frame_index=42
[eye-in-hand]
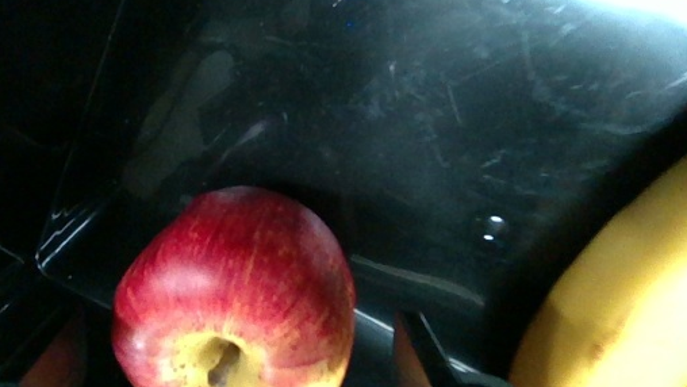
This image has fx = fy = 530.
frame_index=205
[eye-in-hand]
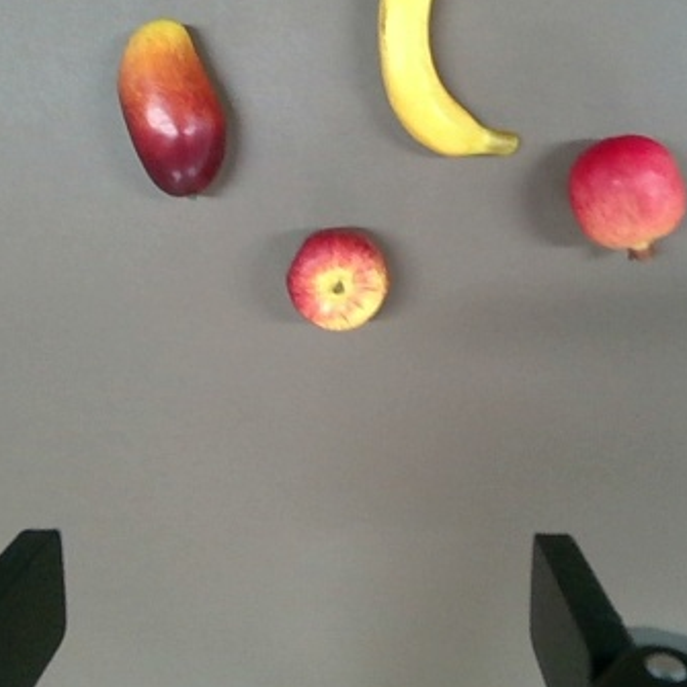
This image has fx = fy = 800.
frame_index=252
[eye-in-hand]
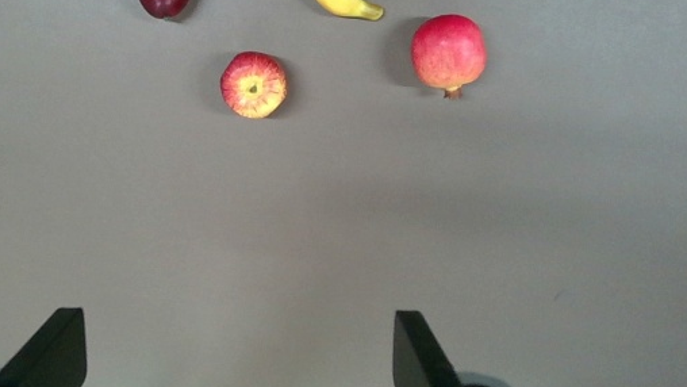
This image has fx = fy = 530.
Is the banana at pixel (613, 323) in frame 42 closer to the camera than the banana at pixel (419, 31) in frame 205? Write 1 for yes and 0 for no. 1
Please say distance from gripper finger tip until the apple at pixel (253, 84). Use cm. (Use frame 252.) 40.3 cm
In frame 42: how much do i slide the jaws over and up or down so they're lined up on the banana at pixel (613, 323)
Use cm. right 10.7 cm, up 1.2 cm
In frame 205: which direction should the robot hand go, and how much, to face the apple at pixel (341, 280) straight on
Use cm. right 0.6 cm, up 2.6 cm
